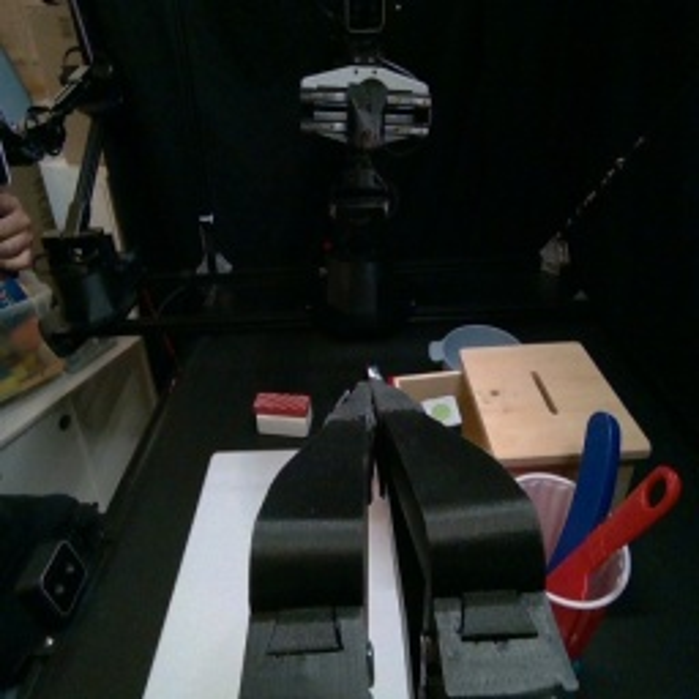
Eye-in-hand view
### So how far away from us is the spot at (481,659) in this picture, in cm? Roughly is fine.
6 centimetres

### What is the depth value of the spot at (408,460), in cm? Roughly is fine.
9 centimetres

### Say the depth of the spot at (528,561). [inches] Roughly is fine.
3 inches

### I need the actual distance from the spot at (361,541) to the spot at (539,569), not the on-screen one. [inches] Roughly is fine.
1 inch

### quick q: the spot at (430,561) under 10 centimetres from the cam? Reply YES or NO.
YES

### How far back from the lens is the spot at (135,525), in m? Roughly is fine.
0.47 metres

